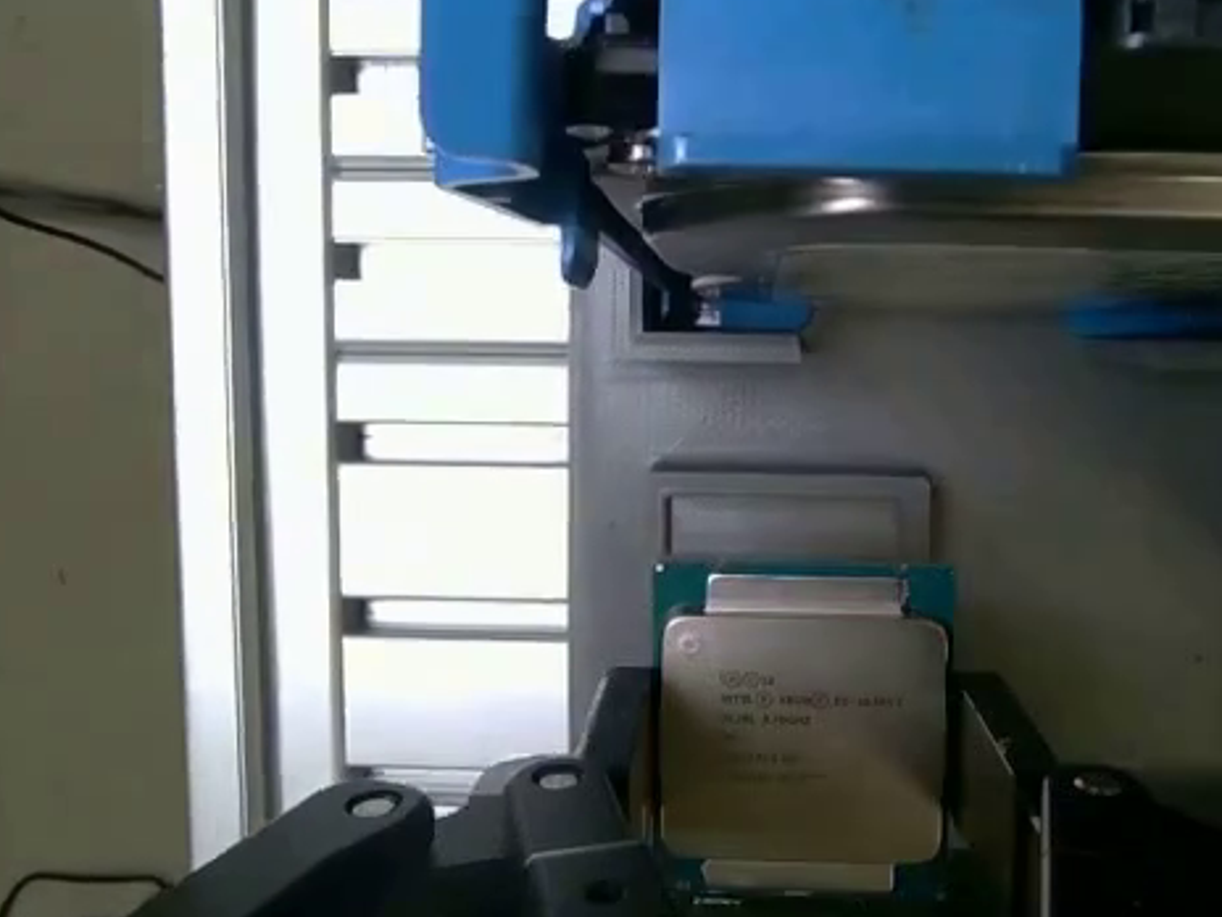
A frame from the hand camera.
To pick up the cpu, how wide is it across? Report lengths in centimetres. Roughly is fine.
Roughly 4 centimeters.
i need the depth for the blue bracket
Report lengths in centimetres. Roughly is fine.
The blue bracket sits about 6 centimeters away.
Depth reading at the cpu? Report lengths in centimetres. Roughly is fine.
14 centimeters.
